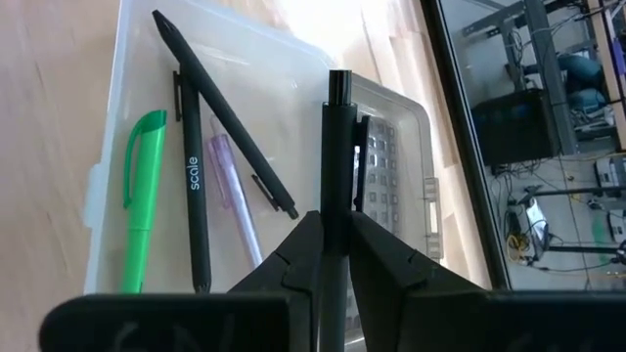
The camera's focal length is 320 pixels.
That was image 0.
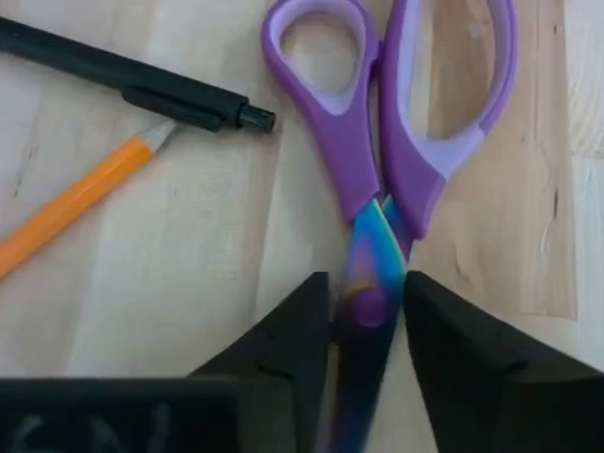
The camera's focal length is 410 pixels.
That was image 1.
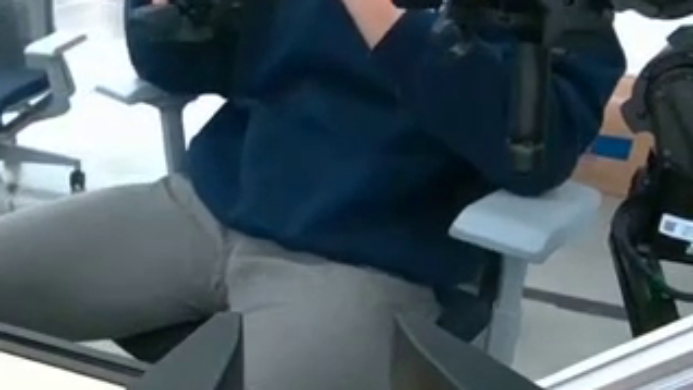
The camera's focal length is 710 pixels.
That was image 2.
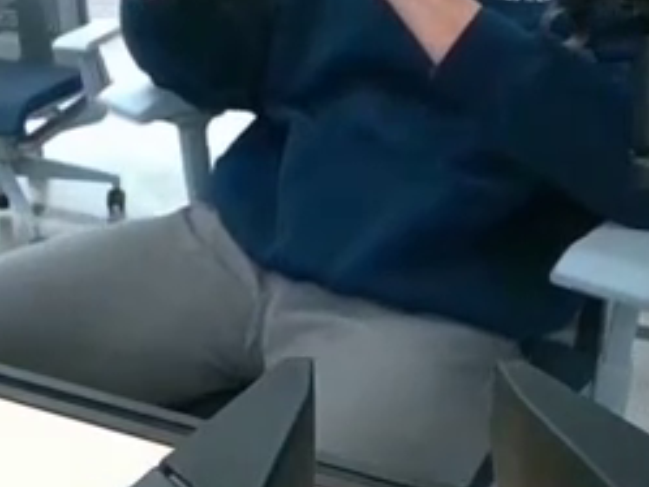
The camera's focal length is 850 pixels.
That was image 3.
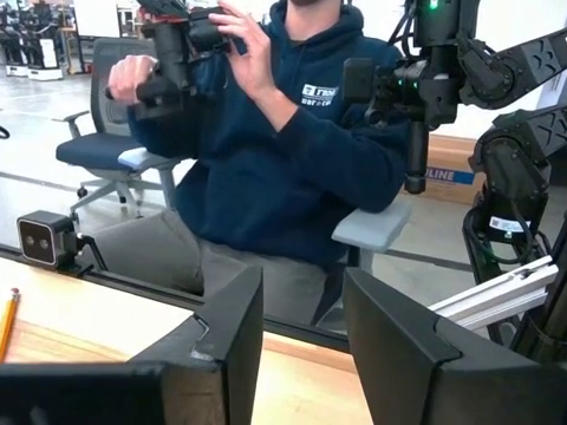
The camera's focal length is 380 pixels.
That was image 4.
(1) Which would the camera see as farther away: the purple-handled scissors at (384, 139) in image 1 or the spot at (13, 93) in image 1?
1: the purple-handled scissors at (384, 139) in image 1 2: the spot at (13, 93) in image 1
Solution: 2
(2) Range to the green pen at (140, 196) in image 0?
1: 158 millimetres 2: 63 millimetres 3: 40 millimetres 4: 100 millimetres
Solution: 1
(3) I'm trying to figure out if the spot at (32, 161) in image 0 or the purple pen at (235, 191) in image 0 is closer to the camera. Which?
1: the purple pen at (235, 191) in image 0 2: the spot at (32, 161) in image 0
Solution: 2
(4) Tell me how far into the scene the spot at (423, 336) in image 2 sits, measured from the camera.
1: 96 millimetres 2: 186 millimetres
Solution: 1
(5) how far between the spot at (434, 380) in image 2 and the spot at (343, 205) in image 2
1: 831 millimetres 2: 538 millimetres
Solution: 2
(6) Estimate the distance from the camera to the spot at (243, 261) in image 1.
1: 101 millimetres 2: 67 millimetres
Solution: 1
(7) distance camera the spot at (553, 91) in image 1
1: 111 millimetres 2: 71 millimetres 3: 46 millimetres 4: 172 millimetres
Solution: 1
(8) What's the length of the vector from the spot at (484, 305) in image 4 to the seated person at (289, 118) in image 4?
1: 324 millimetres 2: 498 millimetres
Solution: 1
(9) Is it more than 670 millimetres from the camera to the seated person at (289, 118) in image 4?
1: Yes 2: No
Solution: 2
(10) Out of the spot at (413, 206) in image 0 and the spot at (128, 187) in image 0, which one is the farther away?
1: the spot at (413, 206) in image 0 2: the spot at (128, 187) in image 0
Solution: 1
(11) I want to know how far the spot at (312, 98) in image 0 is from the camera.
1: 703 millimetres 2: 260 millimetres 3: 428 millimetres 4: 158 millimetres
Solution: 2
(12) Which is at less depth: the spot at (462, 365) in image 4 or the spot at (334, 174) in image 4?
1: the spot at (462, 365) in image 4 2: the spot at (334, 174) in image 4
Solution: 1
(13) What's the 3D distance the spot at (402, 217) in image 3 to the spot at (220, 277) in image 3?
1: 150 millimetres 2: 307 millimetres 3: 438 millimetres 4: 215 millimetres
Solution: 1
